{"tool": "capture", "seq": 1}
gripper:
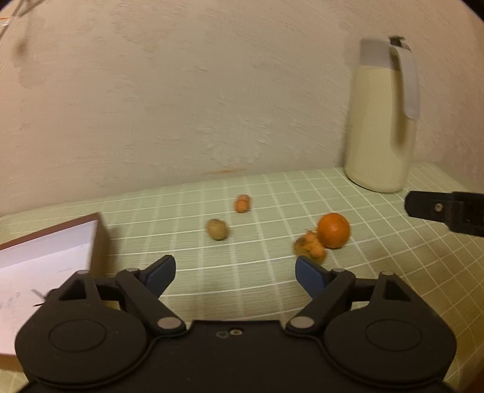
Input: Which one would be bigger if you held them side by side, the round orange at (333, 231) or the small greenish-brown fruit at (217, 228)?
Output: The round orange.
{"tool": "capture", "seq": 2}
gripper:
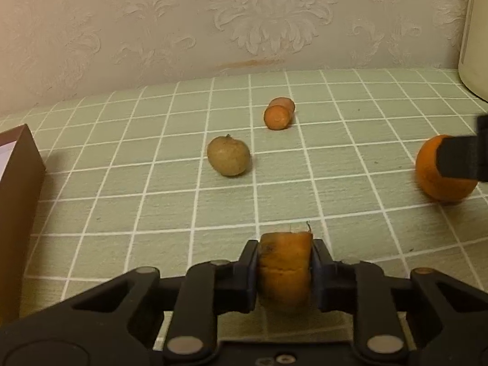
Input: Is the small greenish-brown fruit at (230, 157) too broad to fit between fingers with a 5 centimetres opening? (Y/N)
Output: N.
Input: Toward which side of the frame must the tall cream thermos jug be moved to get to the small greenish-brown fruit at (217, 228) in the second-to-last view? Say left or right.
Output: Left.
